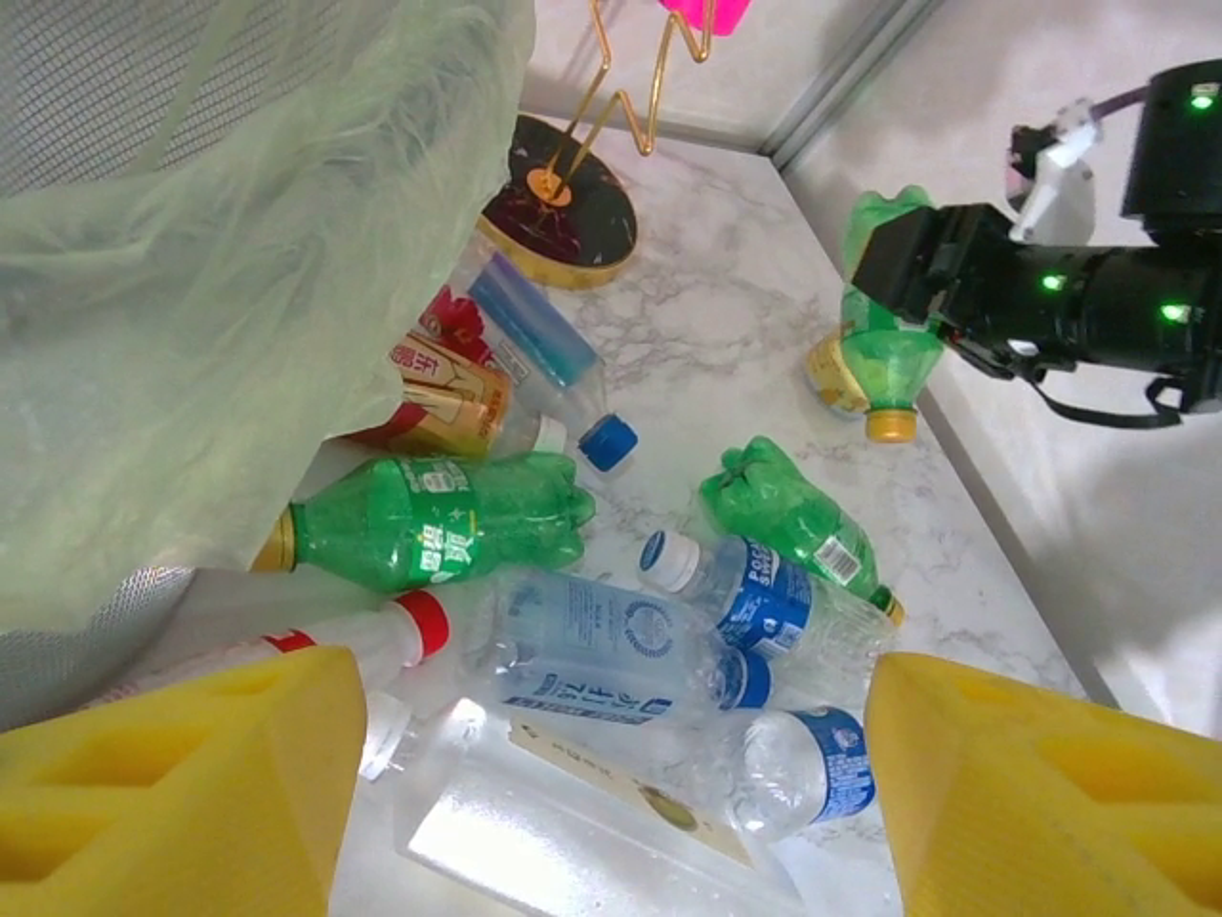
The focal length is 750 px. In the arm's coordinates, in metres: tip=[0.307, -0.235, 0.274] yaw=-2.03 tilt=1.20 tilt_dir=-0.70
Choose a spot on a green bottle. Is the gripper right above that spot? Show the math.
Green bottle: at (405, 524)
Where the gripper would land: (266, 873)
Offset right in the image ≈ 0.014 m
Offset up in the image ≈ 0.127 m
Image right, in the arm's axes = (cos(yaw), sin(yaw)) = (cos(-2.03), sin(-2.03)) = (-0.443, -0.896)
Image up, in the arm's axes = (-sin(yaw), cos(yaw)) = (0.896, -0.443)
Move = offset right × image right + offset up × image up = 0.014 × (-0.443, -0.896) + 0.127 × (0.896, -0.443) = (0.108, -0.069) m
Target = tip + move = (0.307, -0.235) + (0.108, -0.069) = (0.415, -0.304) m
Distance to move = √(0.108² + (-0.069)²) = 0.128 m
Lined up (within 0.02 m)? 0.128 ≥ 0.02, so no
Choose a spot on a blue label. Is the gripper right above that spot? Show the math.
Blue label: at (766, 619)
Where the gripper would land: (266, 873)
Offset right in the image ≈ 0.213 m
Offset up in the image ≈ 0.130 m
Image right, in the arm's axes = (cos(yaw), sin(yaw)) = (cos(-2.03), sin(-2.03)) = (-0.443, -0.896)
Image up, in the arm's axes = (-sin(yaw), cos(yaw)) = (0.896, -0.443)
Move = offset right × image right + offset up × image up = 0.213 × (-0.443, -0.896) + 0.130 × (0.896, -0.443) = (0.022, -0.248) m
Target = tip + move = (0.307, -0.235) + (0.022, -0.248) = (0.329, -0.483) m
Distance to move = √(0.022² + (-0.248)²) = 0.249 m
Lined up (within 0.02 m)? 0.249 ≥ 0.02, so no
